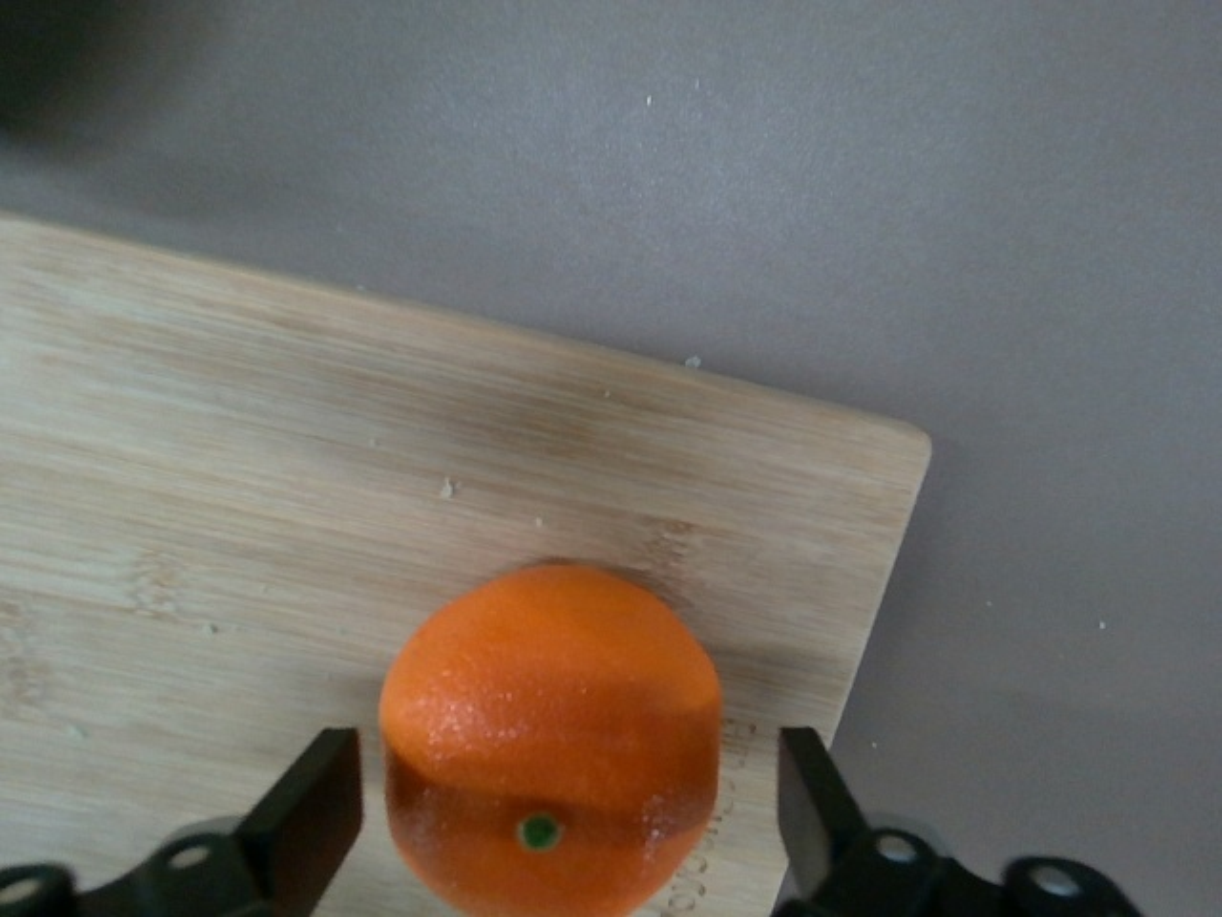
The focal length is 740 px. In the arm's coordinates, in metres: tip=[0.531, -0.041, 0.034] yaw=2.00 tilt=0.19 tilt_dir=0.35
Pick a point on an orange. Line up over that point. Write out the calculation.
Orange: at (550, 717)
Spot straight below the gripper: (570, 746)
Gap right in the image ≈ -0.001 m
Gap up in the image ≈ 0.024 m
Image right, in the arm's axes = (cos(yaw), sin(yaw)) = (cos(2.00), sin(2.00)) = (-0.416, 0.909)
Image up, in the arm's axes = (-sin(yaw), cos(yaw)) = (-0.909, -0.416)
Move = gap right * image right + gap up * image up = -0.001 * (-0.416, 0.909) + 0.024 * (-0.909, -0.416) = (-0.021, -0.011) m
Goal = tip + move = (0.531, -0.041) + (-0.021, -0.011) = (0.510, -0.052) m
Length of the move = sqrt((-0.021)^2 + (-0.011)^2) = 0.024 m
Lined up before the move (within 0.02 m)? 0.024 >= 0.02, so no
